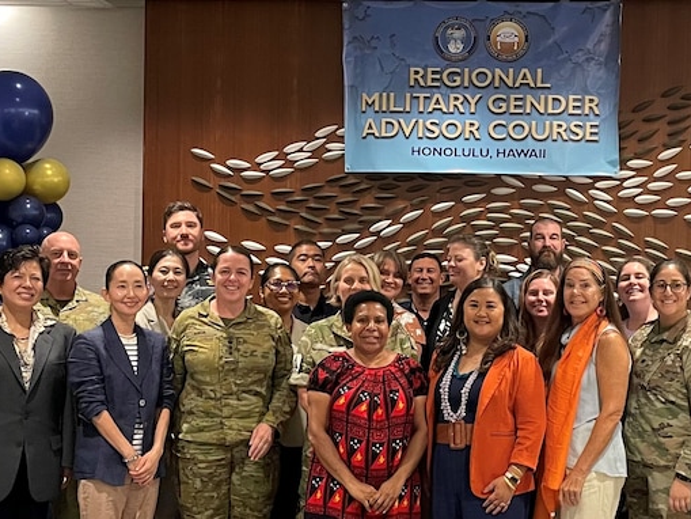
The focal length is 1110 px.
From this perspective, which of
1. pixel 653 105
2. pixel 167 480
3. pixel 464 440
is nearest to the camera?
pixel 464 440

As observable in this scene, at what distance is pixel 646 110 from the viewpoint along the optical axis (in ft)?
20.8

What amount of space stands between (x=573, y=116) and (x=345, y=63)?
4.44 ft

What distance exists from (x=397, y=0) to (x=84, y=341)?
10.2 feet

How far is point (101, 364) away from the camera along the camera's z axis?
4.21 m

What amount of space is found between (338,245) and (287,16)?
54.2 inches

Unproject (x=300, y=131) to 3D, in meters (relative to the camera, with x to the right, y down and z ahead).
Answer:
(-0.26, -0.75, 6.56)

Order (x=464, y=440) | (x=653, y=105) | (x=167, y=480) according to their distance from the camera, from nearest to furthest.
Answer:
(x=464, y=440), (x=167, y=480), (x=653, y=105)

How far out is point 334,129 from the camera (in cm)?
652

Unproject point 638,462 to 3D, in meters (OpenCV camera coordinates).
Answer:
(1.07, 0.75, 4.01)

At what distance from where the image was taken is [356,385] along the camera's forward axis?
4026 millimetres

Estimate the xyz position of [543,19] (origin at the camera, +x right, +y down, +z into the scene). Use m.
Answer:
(1.15, -1.39, 6.36)

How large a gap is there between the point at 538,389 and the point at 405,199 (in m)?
2.75

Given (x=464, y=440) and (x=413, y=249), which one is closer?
(x=464, y=440)

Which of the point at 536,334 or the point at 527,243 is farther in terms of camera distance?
the point at 527,243

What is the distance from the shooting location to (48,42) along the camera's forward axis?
6.80 metres

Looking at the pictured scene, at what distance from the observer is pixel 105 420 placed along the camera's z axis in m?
4.19

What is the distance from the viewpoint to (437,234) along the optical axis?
6.45 m

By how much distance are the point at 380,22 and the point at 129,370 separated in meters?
3.01

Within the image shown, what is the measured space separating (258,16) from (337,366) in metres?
3.11

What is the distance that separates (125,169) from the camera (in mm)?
6735

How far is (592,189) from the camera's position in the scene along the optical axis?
6368 millimetres

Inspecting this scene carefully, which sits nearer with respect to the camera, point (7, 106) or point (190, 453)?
point (190, 453)
